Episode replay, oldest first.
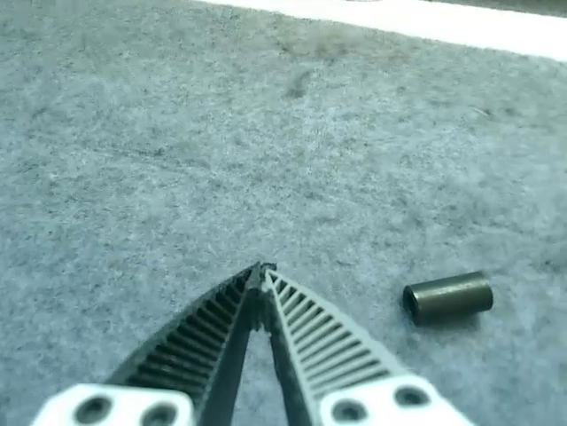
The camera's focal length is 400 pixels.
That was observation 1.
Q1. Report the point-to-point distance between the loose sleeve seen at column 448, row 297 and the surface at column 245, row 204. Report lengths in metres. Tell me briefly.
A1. Roughly 0.109 m.

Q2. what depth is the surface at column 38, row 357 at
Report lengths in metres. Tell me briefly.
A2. Its depth is about 0.177 m.

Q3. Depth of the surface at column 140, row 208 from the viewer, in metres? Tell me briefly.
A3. Roughly 0.215 m.

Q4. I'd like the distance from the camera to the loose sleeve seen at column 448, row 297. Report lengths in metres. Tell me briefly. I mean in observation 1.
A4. 0.173 m.

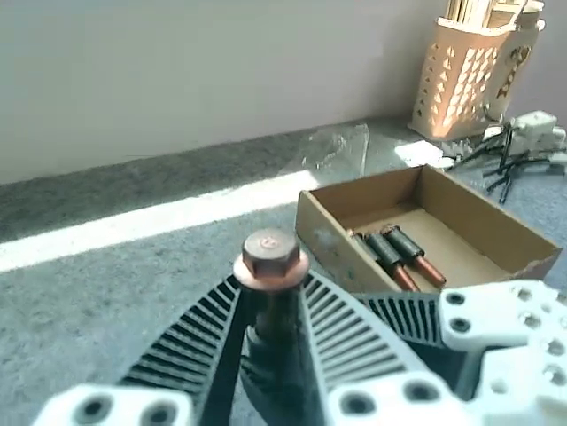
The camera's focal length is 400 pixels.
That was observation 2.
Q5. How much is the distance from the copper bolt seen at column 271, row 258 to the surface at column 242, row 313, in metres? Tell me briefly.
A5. approx 0.021 m

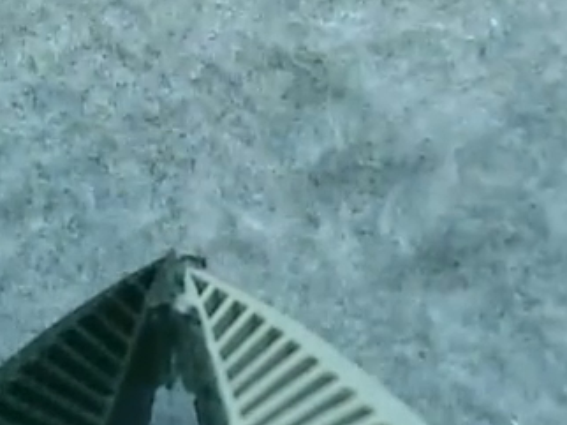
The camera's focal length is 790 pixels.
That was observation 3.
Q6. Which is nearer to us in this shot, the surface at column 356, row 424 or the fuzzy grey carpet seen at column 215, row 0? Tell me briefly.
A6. The surface at column 356, row 424 is closer to the camera.

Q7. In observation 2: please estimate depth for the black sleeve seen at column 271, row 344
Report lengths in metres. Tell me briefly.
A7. I'd say 0.128 m.

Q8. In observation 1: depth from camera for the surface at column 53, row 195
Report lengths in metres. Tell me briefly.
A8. It's roughly 0.221 m from the lens.

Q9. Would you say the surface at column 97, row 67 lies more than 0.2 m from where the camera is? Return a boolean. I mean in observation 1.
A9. true

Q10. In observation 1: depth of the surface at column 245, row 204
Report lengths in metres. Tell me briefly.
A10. Around 0.215 m.

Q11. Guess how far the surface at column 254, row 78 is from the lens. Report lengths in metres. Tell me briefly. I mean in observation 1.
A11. Roughly 0.265 m.

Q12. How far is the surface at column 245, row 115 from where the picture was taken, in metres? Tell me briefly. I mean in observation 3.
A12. I'd estimate 0.147 m.

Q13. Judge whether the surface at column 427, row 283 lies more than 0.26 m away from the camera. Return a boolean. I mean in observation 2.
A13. true

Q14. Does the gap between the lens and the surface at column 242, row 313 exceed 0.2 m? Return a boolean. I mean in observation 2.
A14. false

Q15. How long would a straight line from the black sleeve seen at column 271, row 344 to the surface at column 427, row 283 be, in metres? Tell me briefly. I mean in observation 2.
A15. Approximately 0.242 m.

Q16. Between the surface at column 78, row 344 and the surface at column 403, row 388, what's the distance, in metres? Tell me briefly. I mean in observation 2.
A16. That's roughly 0.262 m.

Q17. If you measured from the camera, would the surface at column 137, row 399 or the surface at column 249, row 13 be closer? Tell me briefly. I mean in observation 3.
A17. The surface at column 137, row 399, I think.

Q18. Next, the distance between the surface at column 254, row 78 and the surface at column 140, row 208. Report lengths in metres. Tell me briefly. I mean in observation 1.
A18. Around 0.115 m, point to point.

